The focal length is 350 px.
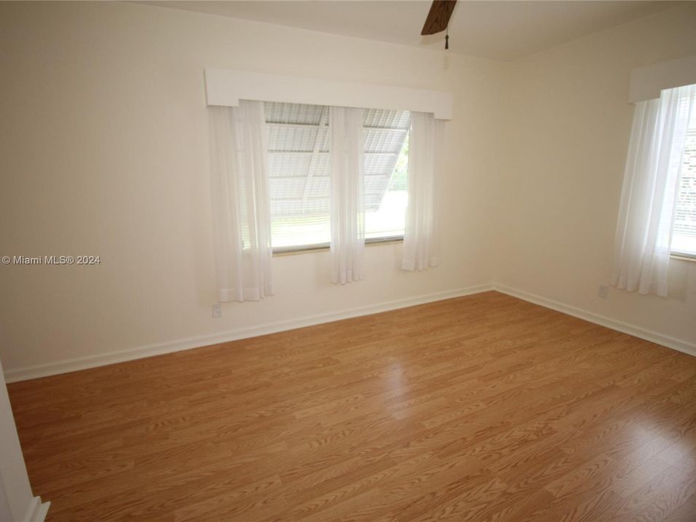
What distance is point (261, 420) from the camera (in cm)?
208

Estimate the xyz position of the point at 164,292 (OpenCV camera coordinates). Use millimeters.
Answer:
(-1483, 255, 2810)

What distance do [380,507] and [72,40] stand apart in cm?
326

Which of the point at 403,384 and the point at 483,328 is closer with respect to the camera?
the point at 403,384

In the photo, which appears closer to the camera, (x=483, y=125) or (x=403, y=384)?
(x=403, y=384)

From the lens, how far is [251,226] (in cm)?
288

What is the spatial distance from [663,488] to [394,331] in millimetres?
1952

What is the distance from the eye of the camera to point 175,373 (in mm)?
2567

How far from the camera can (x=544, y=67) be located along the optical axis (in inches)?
143

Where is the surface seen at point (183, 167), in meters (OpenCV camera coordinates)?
(-1.27, -0.72, 2.69)

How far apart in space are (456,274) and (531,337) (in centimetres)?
123

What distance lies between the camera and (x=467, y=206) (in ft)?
13.4

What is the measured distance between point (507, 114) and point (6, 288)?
15.9 feet

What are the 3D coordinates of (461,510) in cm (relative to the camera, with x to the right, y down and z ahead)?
(48, 106, 152)

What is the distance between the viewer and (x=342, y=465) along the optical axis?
1.75m

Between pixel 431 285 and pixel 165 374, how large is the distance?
2793 millimetres

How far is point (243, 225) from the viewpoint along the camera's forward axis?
2.89 metres

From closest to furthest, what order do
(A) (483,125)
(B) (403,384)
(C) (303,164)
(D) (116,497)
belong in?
(D) (116,497) → (B) (403,384) → (C) (303,164) → (A) (483,125)

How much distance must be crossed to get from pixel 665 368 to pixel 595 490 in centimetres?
156

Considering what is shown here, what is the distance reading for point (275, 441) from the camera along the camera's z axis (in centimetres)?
192

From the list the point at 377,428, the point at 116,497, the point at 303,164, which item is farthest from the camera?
the point at 303,164

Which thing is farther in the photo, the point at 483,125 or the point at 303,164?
the point at 483,125

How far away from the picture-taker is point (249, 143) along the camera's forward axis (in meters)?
2.75
